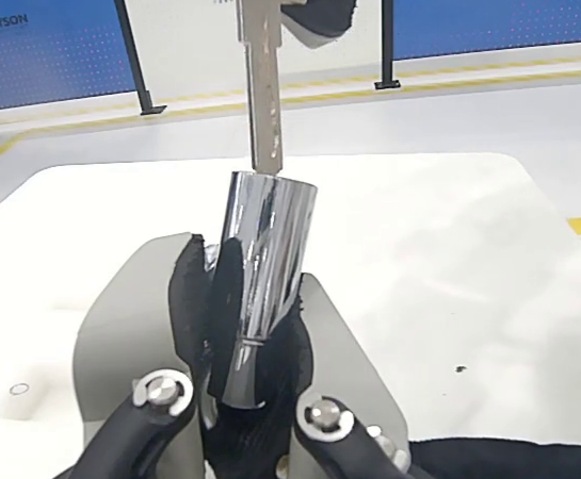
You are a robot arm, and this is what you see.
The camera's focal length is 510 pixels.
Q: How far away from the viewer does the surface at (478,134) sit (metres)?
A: About 2.29 metres.
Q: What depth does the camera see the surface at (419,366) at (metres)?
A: About 0.32 metres.
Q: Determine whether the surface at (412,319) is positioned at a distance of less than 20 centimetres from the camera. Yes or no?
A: No.
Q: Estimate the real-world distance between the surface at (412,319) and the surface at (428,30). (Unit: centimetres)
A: About 285 centimetres.
